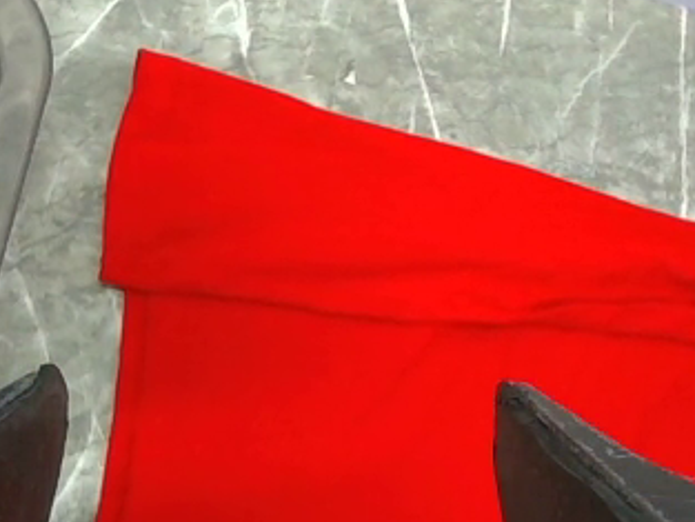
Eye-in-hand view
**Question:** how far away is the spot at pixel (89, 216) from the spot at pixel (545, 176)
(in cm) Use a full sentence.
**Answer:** A string stretched from the spot at pixel (545, 176) to the spot at pixel (89, 216) would measure 25.6 centimetres.

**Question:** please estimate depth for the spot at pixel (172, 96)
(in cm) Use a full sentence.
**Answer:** From the viewpoint of this photo, the spot at pixel (172, 96) is 38.6 centimetres away.

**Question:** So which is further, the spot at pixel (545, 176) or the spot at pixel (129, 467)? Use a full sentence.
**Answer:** Of the spot at pixel (545, 176) and the spot at pixel (129, 467), the one sitting further away is the spot at pixel (545, 176).

